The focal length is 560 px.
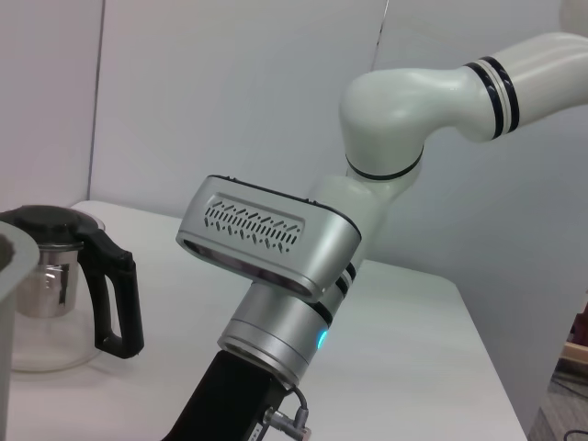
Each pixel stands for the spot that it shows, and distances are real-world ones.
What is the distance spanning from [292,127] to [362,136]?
48.4 centimetres

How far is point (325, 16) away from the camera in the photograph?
2.551 ft

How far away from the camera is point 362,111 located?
0.352 meters

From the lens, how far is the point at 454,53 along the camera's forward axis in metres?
0.785

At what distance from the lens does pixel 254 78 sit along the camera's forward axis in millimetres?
809

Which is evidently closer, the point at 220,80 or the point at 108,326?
the point at 108,326

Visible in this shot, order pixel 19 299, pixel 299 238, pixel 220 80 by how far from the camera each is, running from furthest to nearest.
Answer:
pixel 220 80
pixel 19 299
pixel 299 238

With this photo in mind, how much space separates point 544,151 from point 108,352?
648 mm

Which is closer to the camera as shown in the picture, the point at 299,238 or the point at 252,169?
the point at 299,238

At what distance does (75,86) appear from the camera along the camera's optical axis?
2.514 feet

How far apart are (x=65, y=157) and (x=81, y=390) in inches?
16.75

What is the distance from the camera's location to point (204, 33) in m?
0.790

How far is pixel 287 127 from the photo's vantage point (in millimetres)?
832

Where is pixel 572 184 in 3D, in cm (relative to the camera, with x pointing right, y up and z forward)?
(41.2, 5.8, 81.7)

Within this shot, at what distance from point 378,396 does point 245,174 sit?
1.422ft

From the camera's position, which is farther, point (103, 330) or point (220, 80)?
point (220, 80)

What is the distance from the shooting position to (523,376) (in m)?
0.928

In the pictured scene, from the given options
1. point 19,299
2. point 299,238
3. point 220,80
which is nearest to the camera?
point 299,238

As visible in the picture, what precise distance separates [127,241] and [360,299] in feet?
1.053

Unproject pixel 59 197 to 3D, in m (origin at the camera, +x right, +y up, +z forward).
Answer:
(-0.322, 0.037, 0.793)

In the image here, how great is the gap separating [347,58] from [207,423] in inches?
24.00

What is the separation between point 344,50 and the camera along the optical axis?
2.597 feet

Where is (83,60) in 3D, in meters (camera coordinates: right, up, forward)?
(-0.279, 0.224, 0.769)
